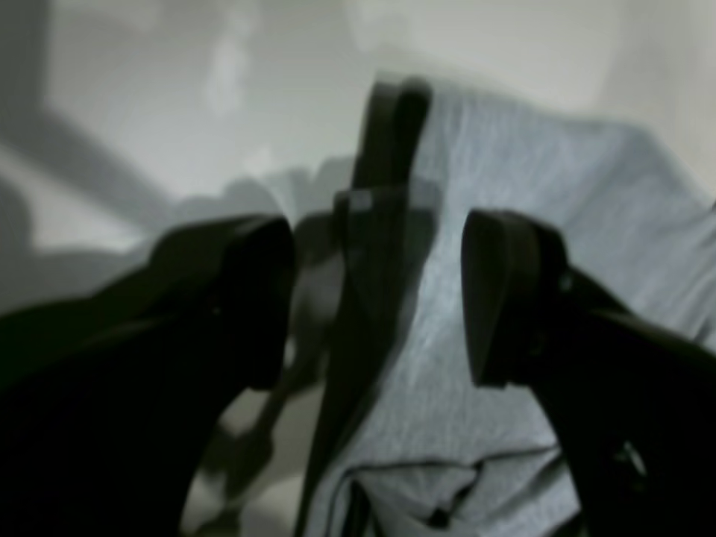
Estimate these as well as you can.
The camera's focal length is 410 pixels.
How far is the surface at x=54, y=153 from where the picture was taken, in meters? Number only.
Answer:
0.093
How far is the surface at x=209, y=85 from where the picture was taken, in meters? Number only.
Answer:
0.102
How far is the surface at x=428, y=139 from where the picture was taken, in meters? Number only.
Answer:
0.148
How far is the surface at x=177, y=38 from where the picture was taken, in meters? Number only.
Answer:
0.097
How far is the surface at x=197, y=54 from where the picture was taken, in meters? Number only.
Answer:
0.100
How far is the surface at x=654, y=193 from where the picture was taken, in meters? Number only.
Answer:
0.266
